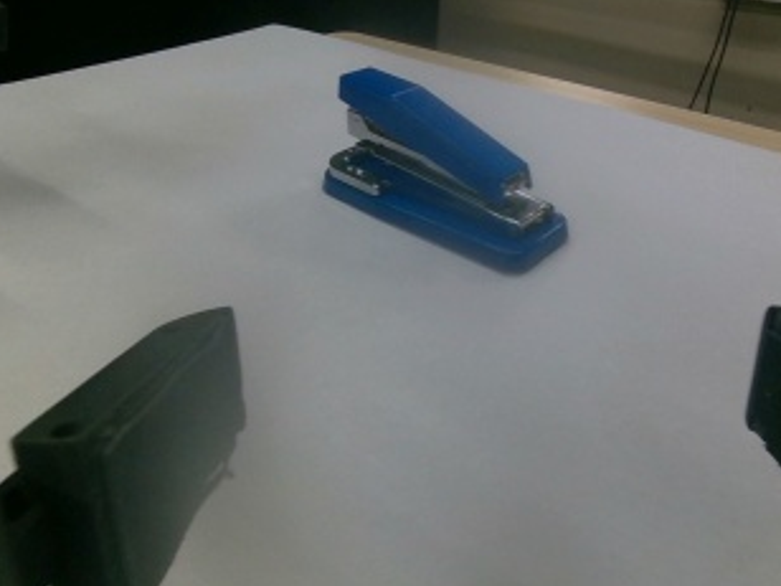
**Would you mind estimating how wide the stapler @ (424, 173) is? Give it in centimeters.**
5.8

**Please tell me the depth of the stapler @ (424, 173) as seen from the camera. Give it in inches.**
10.7

